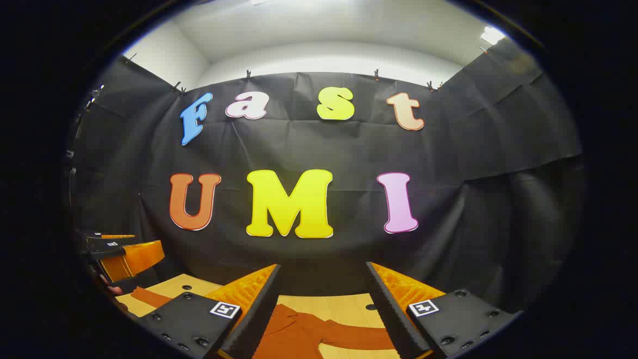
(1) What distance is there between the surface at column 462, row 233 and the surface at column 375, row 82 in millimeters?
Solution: 1145 mm
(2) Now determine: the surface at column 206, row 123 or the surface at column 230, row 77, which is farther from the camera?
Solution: the surface at column 230, row 77
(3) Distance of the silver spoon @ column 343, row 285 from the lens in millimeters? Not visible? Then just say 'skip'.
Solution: skip
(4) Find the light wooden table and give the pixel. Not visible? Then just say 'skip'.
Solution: column 349, row 301
